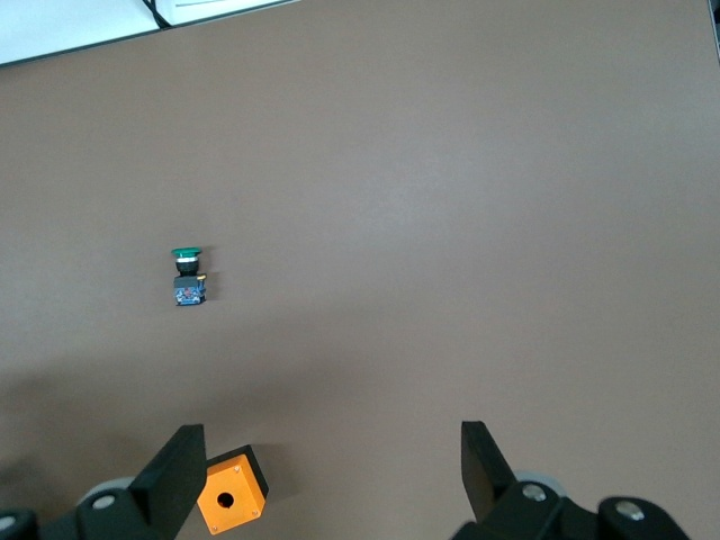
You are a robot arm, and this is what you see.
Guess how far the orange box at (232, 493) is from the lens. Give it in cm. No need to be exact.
About 58 centimetres.
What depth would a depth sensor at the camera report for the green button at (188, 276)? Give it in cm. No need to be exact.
About 60 centimetres.
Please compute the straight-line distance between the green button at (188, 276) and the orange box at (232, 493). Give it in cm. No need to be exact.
About 30 centimetres.
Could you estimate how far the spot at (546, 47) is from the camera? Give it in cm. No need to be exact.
About 61 centimetres.
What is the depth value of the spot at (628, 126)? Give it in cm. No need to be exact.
About 62 centimetres.
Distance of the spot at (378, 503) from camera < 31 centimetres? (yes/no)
No.
